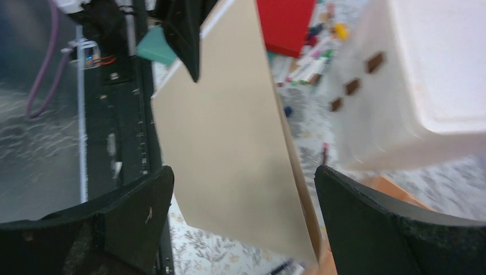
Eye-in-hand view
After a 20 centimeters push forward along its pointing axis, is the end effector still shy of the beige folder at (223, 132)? no
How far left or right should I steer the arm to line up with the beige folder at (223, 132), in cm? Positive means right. -2.3
